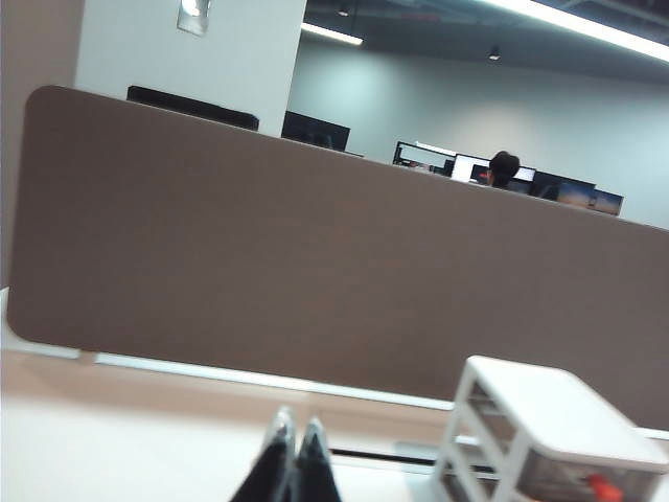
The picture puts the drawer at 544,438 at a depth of sixteen inches.
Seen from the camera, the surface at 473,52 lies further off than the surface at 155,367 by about one hundred fifty-three inches.
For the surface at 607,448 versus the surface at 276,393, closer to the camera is the surface at 607,448.
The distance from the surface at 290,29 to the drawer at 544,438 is eighty-seven inches.
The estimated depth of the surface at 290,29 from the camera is eighty-seven inches.
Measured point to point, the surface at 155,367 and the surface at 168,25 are seventy-eight inches apart.
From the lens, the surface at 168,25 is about eighty-five inches away.
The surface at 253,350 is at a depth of twenty-six inches.
